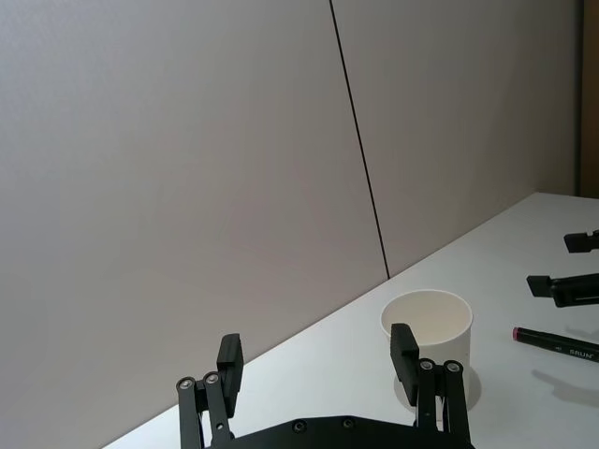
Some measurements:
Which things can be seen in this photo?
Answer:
A white cup, a black pen or marker, a white table, and black robot gripper parts are in view.
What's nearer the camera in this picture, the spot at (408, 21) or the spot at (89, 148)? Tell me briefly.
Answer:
The spot at (89, 148) is nearer the lens.
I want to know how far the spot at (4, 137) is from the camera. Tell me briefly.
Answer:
Depth: 35.5 cm.
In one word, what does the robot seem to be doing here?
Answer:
Grasping
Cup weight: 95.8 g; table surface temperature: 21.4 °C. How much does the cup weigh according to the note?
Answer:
95.8 g
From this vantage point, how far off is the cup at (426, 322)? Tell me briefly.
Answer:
About 39.9 cm from the camera.
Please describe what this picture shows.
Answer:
A black two-fingered gripper is held open near a white cup on a white surface, with a dark pen and parts of another black gripper at the right.
